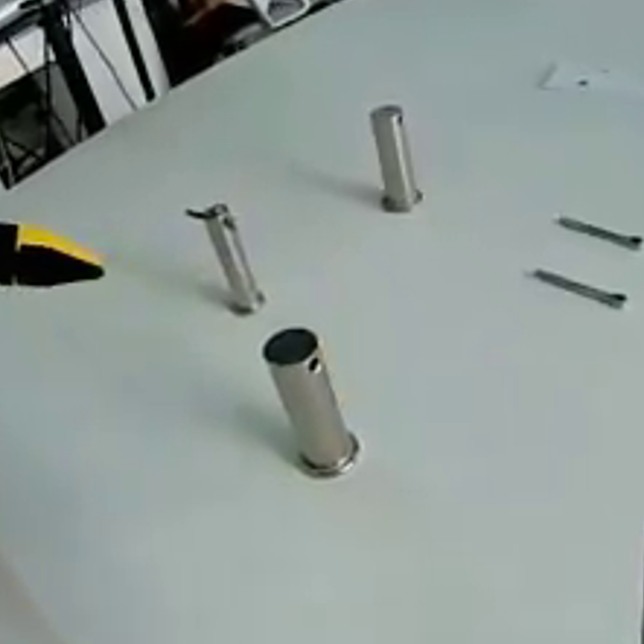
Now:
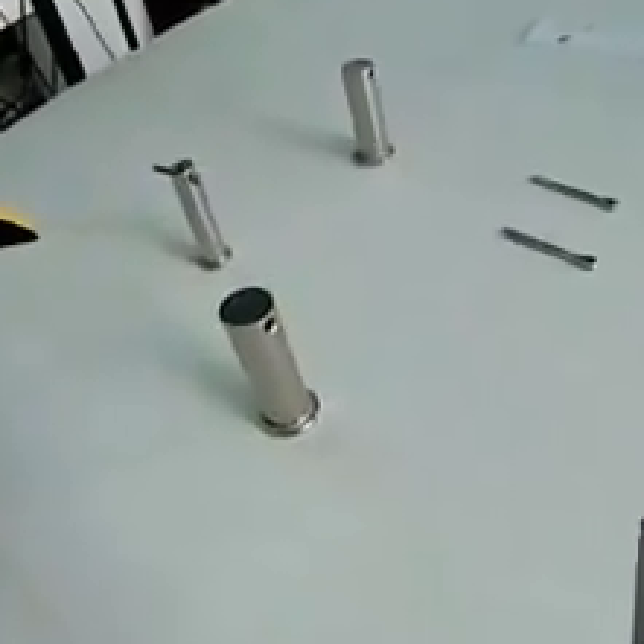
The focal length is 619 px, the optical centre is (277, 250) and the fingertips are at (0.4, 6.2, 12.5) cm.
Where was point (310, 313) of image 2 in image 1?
[351, 355]
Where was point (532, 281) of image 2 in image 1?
[563, 321]
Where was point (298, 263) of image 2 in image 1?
[334, 308]
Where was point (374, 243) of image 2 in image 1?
[407, 287]
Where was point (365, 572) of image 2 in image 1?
[407, 610]
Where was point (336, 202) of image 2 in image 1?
[367, 247]
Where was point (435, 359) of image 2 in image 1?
[471, 400]
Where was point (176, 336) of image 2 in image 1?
[212, 380]
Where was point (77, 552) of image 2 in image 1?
[112, 595]
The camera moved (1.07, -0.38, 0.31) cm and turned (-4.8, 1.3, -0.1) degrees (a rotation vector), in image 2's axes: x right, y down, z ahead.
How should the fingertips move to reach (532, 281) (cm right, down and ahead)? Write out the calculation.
Same point in image 1: (563, 321)
Lens distortion: too large to triangulate
Estimated depth ≈ 27.5 cm
Right of the camera ≈ 12.0 cm
Down from the camera ≈ 1.5 cm
Offset = (right, down, depth) - fingertips = (12.0, 1.5, 27.5) - (0.4, 6.2, 12.5) = (11.6, -4.7, 15.0) cm
Between the fingers? no
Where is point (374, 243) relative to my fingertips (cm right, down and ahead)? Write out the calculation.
Same point in image 1: (407, 287)
Lens distortion: too large to triangulate
Estimated depth ≈ 32.5 cm
Right of the camera = (x - centre x) * depth / focal length = (374 - 277) * 32.5 / 619 = 5.1 cm
Down from the camera = (y - centre y) * depth / focal length = (243 - 250) * 32.5 / 619 = -0.4 cm
Offset = (right, down, depth) - fingertips = (5.1, -0.4, 32.5) - (0.4, 6.2, 12.5) = (4.7, -6.6, 20.0) cm
Between the fingers? no
